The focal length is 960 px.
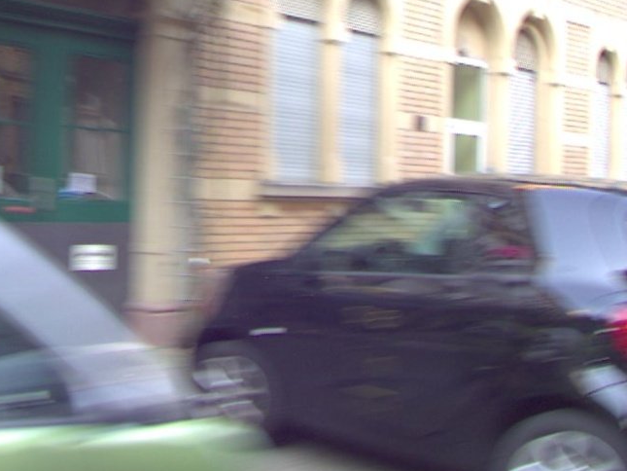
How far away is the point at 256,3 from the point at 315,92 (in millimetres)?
1396

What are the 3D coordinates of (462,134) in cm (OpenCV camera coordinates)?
(192, -131, 1374)

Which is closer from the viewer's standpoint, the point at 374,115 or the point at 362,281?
the point at 362,281

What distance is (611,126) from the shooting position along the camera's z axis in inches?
643

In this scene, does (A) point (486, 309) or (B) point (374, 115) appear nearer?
(A) point (486, 309)

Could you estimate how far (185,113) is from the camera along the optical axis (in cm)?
839

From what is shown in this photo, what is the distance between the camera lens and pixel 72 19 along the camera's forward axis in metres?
7.56

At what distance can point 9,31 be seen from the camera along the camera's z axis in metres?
7.14

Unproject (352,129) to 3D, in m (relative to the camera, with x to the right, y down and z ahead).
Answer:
(0.39, -1.12, 10.95)

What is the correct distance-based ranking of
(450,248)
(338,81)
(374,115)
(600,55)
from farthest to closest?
(600,55), (374,115), (338,81), (450,248)

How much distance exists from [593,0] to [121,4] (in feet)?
29.1

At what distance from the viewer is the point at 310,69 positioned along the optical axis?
405 inches

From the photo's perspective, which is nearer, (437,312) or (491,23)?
(437,312)

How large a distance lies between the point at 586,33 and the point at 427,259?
425 inches

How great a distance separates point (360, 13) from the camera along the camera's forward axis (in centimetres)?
1086

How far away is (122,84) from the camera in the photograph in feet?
27.4

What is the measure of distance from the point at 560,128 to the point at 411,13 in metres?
3.96

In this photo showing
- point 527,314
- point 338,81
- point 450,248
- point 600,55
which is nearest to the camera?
point 527,314

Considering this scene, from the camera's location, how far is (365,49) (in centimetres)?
1103

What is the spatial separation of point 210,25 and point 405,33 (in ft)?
10.7

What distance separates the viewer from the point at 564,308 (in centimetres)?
439

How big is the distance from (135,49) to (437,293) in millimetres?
4445

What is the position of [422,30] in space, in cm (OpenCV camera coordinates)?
(120, -227, 1163)
